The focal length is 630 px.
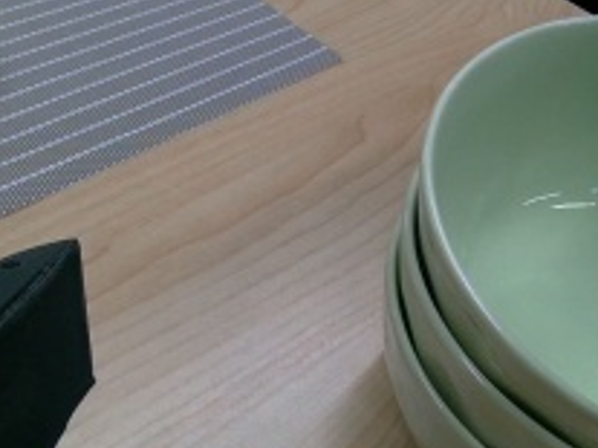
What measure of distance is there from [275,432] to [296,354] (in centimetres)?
2.9

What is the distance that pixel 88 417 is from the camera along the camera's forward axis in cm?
19.5

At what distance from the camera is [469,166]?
0.560 ft

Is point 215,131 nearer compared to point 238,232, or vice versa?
point 238,232

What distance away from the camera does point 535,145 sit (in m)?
0.180

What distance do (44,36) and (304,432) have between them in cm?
23.5

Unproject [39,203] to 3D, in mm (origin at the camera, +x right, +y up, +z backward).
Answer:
(-102, 8, -247)

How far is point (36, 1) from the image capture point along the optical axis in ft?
1.094

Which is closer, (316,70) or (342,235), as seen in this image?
(342,235)

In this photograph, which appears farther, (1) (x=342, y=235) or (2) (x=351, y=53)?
(2) (x=351, y=53)

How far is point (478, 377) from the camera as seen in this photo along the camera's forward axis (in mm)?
128

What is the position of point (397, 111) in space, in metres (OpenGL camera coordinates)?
(0.049, 0.055, -0.310)

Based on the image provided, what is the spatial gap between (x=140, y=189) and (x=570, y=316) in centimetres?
16.8

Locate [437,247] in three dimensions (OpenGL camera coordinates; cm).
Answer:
(2.6, -0.4, -11.6)

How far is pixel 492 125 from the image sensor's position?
169mm

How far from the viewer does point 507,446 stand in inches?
5.19

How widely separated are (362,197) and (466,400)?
0.469ft

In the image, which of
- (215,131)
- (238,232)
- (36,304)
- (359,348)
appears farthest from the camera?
(215,131)

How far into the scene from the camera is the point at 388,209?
267 millimetres

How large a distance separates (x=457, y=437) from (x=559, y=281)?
63 millimetres

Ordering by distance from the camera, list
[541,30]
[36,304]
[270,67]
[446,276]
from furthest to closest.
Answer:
[270,67] → [541,30] → [446,276] → [36,304]

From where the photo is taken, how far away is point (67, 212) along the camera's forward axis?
0.806ft
